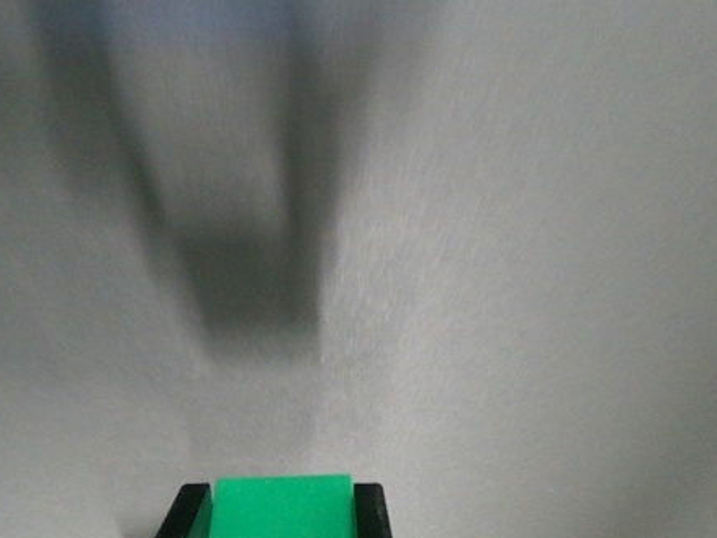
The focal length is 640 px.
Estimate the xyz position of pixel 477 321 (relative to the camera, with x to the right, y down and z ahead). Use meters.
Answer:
(0.036, 0.016, 0.195)

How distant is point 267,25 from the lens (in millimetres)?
140

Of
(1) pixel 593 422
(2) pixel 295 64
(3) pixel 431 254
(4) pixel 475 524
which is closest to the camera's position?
(2) pixel 295 64

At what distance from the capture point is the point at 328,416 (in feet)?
0.702

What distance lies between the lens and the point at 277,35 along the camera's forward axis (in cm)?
14.1

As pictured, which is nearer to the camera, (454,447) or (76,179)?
(76,179)

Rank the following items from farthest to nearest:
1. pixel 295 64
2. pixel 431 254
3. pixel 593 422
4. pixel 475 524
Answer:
pixel 475 524 > pixel 593 422 > pixel 431 254 > pixel 295 64

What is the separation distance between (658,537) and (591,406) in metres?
0.101

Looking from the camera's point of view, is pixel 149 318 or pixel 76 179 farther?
pixel 149 318

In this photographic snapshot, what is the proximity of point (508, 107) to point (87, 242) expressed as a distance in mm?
113

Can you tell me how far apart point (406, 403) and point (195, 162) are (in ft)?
0.351

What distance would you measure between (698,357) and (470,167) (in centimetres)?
10.9

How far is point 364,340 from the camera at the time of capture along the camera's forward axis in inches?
7.70

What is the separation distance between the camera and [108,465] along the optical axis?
0.221 m

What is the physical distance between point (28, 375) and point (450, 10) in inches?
6.36

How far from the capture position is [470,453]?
23.1 cm

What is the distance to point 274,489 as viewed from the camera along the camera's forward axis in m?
0.147

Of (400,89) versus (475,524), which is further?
(475,524)

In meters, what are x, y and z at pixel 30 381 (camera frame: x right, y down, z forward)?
(-0.105, 0.036, 0.195)

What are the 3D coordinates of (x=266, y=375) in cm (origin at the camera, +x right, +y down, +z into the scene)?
(-3.0, 3.4, 20.1)

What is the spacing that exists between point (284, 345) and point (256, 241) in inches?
1.53

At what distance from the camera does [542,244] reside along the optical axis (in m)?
0.180

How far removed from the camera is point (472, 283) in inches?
7.32
